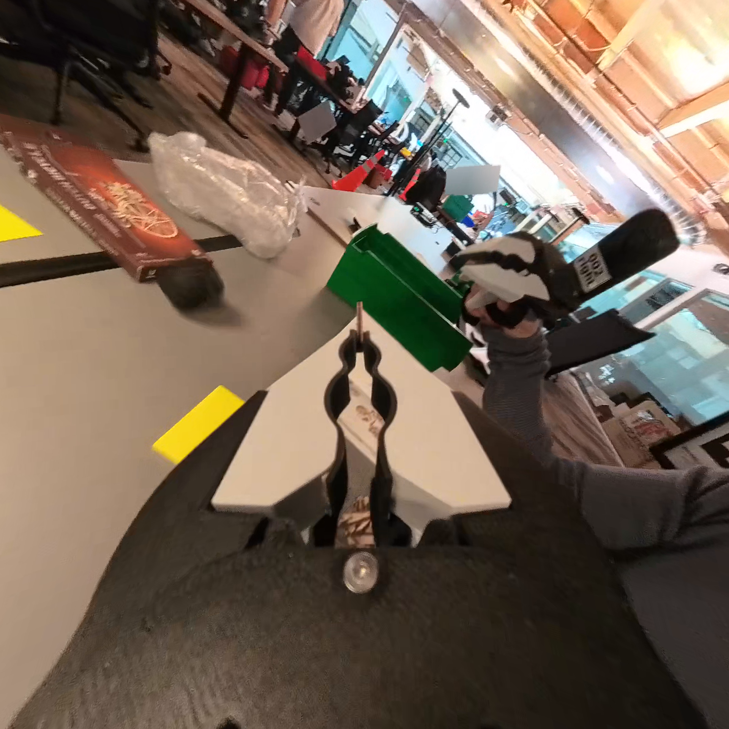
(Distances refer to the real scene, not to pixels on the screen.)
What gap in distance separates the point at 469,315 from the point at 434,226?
2.103m

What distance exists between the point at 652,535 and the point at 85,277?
647 millimetres

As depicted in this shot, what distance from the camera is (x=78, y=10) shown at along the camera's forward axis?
1.240 metres

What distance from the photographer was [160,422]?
0.239 metres

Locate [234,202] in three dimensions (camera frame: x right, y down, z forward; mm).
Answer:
(-166, -207, 391)

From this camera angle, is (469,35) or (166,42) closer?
(166,42)

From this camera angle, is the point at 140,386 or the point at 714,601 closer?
the point at 140,386

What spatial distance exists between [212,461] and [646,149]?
21.992 feet

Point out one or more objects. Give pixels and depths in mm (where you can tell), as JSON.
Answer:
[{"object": "bin", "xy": [398, 303], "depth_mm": 537}, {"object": "thin wooden strip", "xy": [359, 315]}]

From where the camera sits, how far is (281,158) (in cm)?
329.3

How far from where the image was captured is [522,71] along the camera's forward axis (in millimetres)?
4656

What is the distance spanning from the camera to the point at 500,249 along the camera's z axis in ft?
0.900

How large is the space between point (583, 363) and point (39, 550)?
4.311ft

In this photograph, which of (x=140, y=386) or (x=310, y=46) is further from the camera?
(x=310, y=46)

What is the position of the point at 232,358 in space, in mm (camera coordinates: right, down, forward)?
(-139, -6, 323)

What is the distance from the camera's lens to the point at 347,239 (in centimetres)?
78.9

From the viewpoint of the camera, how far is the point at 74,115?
1554 millimetres

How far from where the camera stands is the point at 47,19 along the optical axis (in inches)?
46.99
